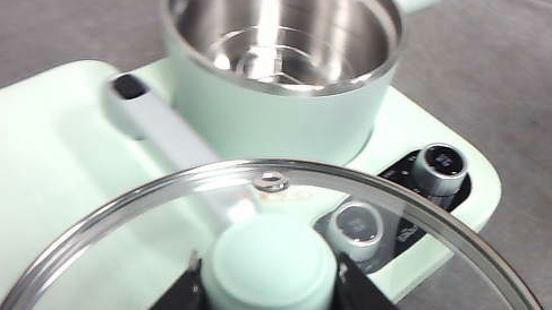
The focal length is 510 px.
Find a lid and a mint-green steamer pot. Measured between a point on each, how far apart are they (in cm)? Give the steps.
Lid: pixel (265, 223), depth ≈ 11.9 cm
Mint-green steamer pot: pixel (282, 36), depth ≈ 40.3 cm
Offset across the image ≈ 10.7 cm
Depth offset = 40.3 - 11.9 = 28.4 cm
Distance = √(offset across the image² + depth offset²) = √(10.7² + 28.4²) = 30.3 cm
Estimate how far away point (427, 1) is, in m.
0.410
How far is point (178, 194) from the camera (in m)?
0.185
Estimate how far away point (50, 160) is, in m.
0.304
